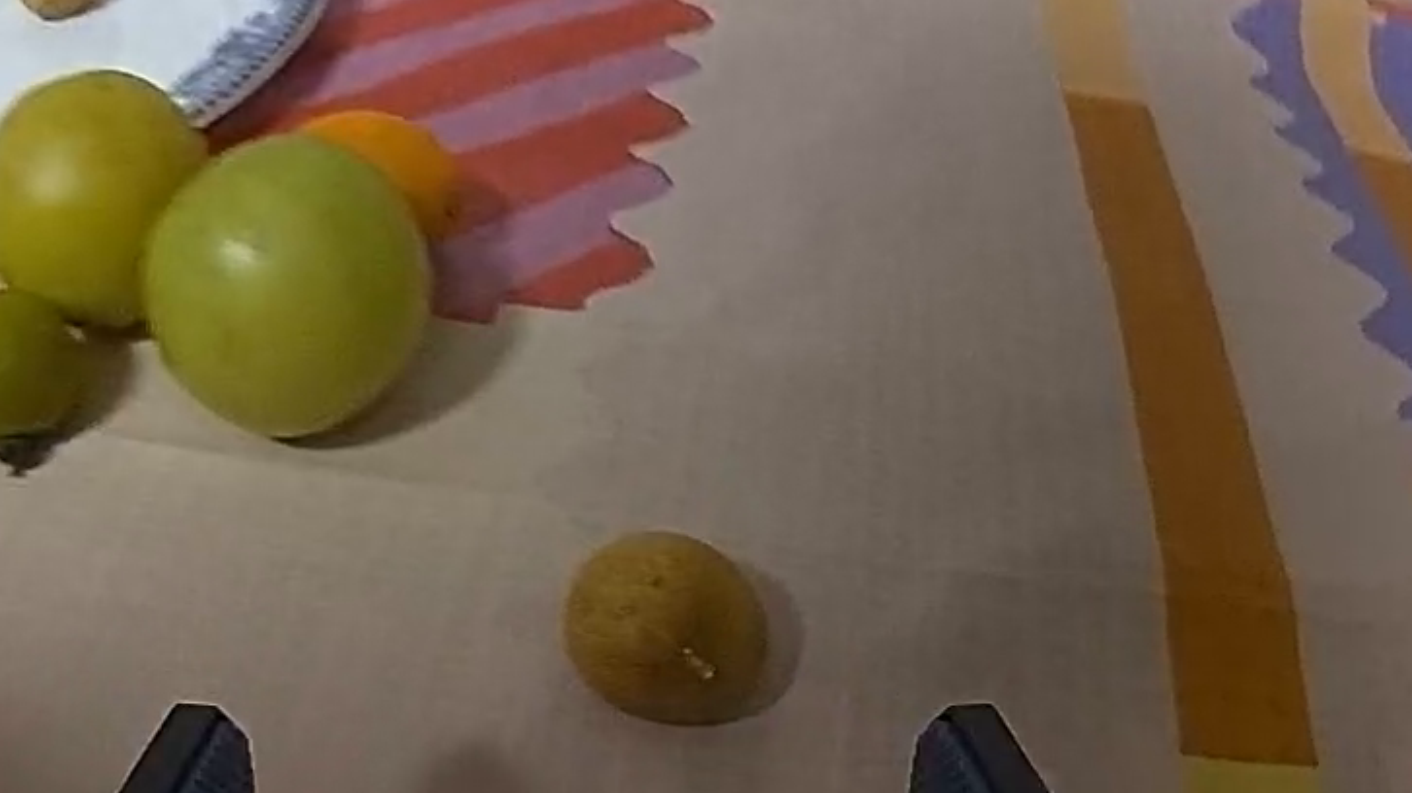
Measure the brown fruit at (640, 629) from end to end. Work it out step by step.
Actual size ≈ 2.8 cm
Endpoints: (561, 629), (773, 629)
Size in the image = 773 − 561 = 212 px
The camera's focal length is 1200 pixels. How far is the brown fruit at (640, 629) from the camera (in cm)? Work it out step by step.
Distance = focal length × actual size ÷ size in the image = 1200 × 2.8 ÷ 212 = 15.8 cm
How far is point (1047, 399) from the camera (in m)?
0.210
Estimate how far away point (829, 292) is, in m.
0.232
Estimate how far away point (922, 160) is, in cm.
26.7
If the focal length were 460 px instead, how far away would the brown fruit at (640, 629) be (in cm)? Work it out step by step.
Distance = focal length × actual size ÷ size in the image = 460 × 2.8 ÷ 212 = 6.1 cm
